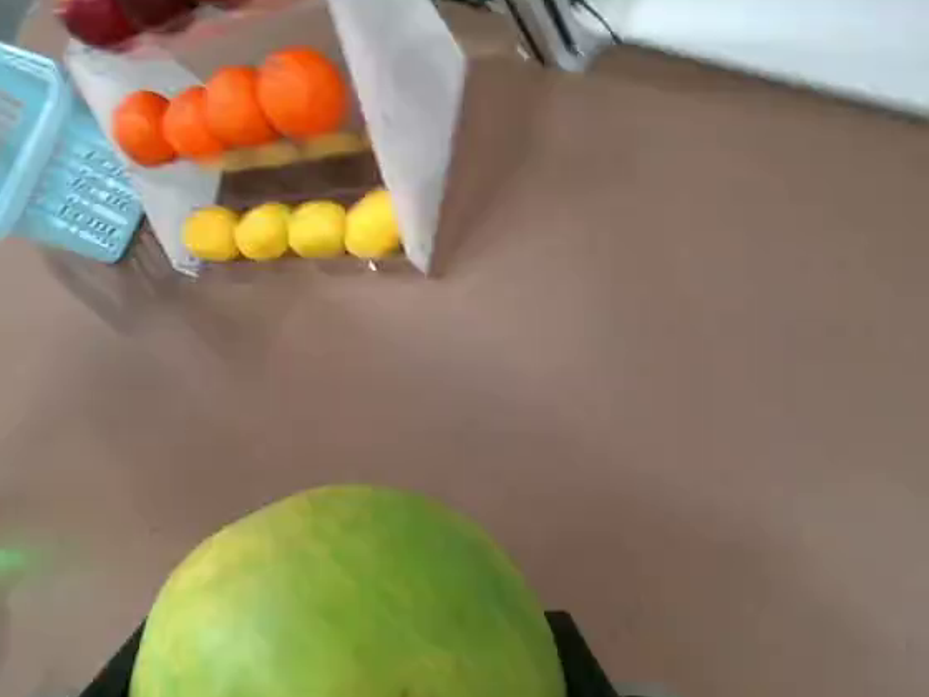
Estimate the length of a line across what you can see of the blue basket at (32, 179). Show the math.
True size ~ 17.7 cm
Edge pixels: (7, 236), (73, 89)
Size in the image = sqrt((73 - 7)**2 + (236 - 89)**2) = 161 px
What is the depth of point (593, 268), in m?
0.526
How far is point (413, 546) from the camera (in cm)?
11.2
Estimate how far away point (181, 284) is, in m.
0.770
